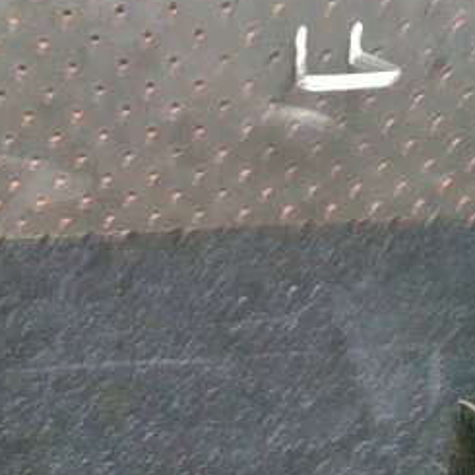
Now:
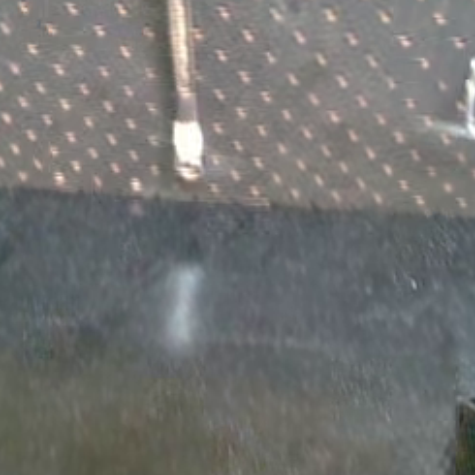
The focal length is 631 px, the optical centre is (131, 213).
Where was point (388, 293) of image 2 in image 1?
[265, 301]
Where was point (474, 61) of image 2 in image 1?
[300, 27]
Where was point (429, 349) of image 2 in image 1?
[319, 351]
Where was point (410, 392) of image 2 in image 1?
[303, 397]
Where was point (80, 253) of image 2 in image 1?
out of view
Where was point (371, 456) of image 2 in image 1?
[265, 474]
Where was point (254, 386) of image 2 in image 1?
[115, 414]
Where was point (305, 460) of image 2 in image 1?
out of view
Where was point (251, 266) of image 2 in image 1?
[109, 293]
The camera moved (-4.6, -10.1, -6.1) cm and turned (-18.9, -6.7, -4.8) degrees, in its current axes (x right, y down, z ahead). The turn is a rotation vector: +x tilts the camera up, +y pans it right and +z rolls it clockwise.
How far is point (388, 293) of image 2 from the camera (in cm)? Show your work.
Match in image 1: (265, 301)
Lens distortion: small
With the camera's turn undone = (265, 301) rotated by (18.9, 6.7, 4.8) degrees = (347, 105)
Parallax in y = 105 - 293 = -188 px
Pixels from centre = 105 - 213 = -108 px
Depth = (focal length * move down - pixels from centre * move ahead) / parallax = (631 * (-10.1) - (-108) * (-6.1)) / (-188) = (-6373.1 - 658.8) / (-188) = -7031.9 / (-188) = 37.4 cm
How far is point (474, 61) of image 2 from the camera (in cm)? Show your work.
Match in image 1: (300, 27)
Lens distortion: small
With the camera's turn undone = (300, 27) rotated by (18.9, 6.7, 4.8) degrees = (449, -227)
Parallax in y = -227 - 61 = -288 px
Pixels from centre = -227 - 213 = -440 px
Depth = (focal length * move down - pixels from centre * move ahead) / parallax = (631 * (-10.1) - (-440) * (-6.1)) / (-288) = (-6373.1 - 2684) / (-288) = -9057.1 / (-288) = 31.4 cm
